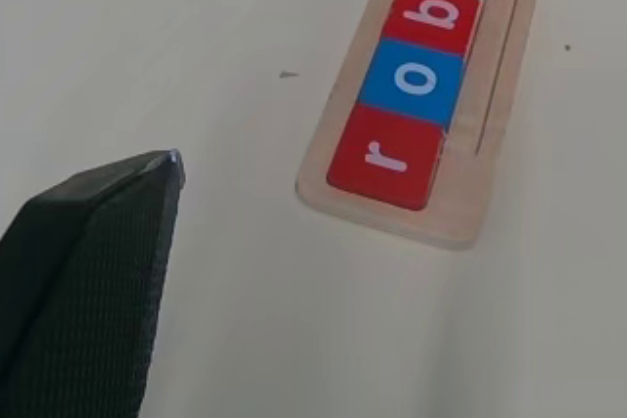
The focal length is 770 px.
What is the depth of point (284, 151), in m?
0.266
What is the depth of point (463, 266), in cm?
24.5
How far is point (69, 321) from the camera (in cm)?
6.8
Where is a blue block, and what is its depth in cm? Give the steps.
Position in the image: (413, 81)
Endpoints: (370, 67), (458, 95)
Apparent span = √((458 − 370)² + (95 − 67)²) = 92 px
Actual span ≈ 3.4 cm
Depth = focal length × actual span ÷ apparent span = 770 × 3.4 ÷ 92 = 28.5 cm
